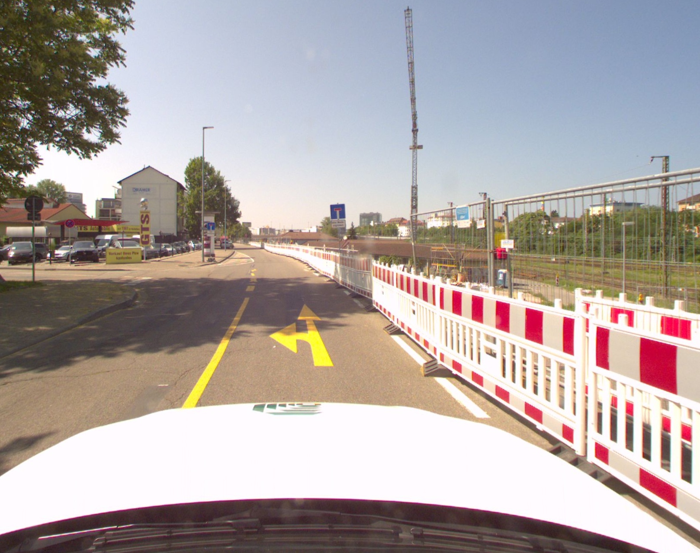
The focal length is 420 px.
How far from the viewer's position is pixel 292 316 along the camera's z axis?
872 centimetres

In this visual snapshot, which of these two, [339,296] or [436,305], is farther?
[339,296]

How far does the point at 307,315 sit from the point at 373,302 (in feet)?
5.04

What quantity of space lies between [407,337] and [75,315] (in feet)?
22.2

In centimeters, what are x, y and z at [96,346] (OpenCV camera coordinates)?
(-401, 110, 615)

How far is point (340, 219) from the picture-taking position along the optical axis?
16947 mm

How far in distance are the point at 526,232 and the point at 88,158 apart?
660 inches

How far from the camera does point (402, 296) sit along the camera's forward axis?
6853 millimetres

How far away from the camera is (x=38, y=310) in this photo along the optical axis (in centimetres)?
822

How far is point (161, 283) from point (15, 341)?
9480 mm

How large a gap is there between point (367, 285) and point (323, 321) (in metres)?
2.12

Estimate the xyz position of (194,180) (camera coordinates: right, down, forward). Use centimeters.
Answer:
(-2899, -1742, 7278)

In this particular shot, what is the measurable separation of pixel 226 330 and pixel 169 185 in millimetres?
74801

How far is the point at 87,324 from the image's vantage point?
795cm

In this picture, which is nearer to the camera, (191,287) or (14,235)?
(191,287)

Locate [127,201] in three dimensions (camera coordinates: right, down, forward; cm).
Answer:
(-4113, -1353, 7086)

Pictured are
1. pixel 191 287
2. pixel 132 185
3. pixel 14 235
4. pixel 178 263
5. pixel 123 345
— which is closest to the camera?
pixel 123 345

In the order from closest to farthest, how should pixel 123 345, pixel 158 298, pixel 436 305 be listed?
pixel 436 305 < pixel 123 345 < pixel 158 298

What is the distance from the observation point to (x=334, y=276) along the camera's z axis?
1520cm

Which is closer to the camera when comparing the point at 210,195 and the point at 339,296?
the point at 339,296

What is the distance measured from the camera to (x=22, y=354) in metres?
5.65

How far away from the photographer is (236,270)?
22.7 metres

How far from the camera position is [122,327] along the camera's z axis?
766 centimetres
